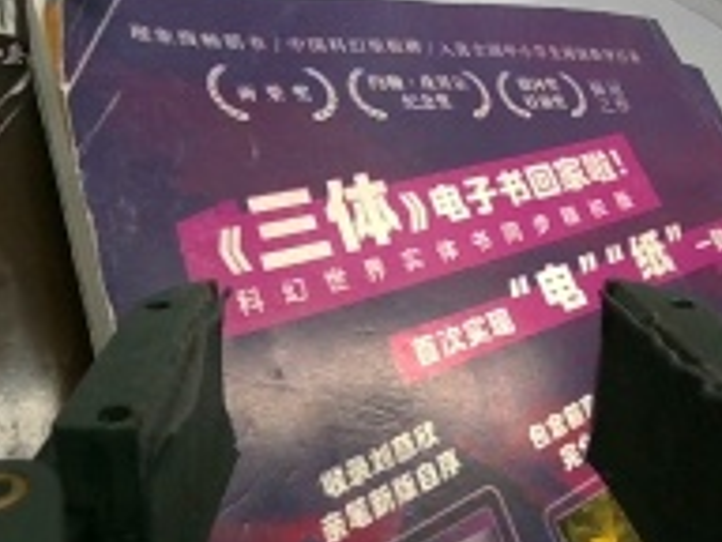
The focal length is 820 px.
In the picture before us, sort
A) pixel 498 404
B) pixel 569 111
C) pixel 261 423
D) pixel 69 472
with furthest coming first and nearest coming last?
pixel 569 111 > pixel 498 404 > pixel 261 423 > pixel 69 472

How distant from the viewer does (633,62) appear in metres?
0.24

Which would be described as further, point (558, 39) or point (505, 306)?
point (558, 39)

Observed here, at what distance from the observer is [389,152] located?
18.5cm

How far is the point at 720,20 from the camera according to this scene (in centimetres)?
31.6

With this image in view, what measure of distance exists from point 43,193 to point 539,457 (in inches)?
4.41

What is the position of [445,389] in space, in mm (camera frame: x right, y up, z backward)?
(17, -23, -161)

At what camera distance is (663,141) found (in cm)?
23.0

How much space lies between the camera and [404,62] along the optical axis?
0.658ft

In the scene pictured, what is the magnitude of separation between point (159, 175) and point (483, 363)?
0.07m

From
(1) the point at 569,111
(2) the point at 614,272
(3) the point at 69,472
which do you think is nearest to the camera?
(3) the point at 69,472

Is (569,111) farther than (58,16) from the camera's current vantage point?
Yes

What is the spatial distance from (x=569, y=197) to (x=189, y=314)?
134 mm

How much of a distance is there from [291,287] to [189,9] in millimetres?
68

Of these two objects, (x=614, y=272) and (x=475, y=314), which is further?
(x=614, y=272)

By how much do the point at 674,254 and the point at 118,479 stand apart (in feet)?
0.57

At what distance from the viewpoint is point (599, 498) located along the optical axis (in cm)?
16.3

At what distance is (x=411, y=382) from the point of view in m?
0.16

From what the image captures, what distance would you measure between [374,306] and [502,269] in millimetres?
36

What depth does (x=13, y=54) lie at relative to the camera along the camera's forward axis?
0.566ft

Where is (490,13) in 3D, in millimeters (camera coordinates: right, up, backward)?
(35, 70, -224)

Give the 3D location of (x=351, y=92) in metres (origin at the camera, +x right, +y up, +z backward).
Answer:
(-0.002, 0.041, -0.188)

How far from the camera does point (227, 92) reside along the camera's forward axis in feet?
0.56
